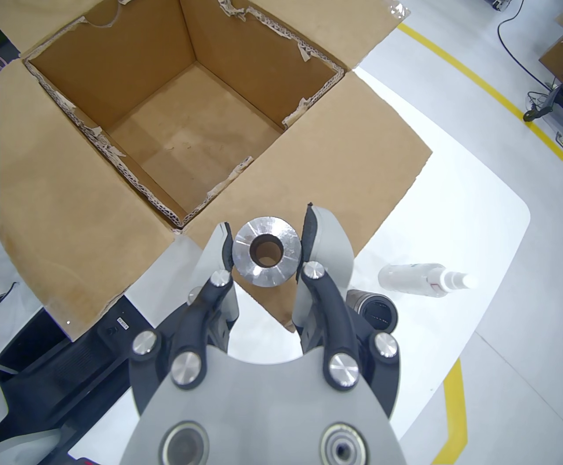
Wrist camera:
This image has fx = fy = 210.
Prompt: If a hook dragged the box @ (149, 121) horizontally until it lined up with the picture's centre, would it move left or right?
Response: Right

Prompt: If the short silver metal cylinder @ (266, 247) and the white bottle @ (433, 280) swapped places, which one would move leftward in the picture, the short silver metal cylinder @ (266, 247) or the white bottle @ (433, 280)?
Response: The white bottle

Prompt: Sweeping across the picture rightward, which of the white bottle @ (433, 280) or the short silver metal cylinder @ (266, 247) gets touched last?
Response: The white bottle

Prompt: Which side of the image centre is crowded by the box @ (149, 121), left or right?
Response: Left

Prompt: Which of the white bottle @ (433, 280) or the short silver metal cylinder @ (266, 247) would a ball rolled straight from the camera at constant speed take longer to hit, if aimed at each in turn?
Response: The white bottle

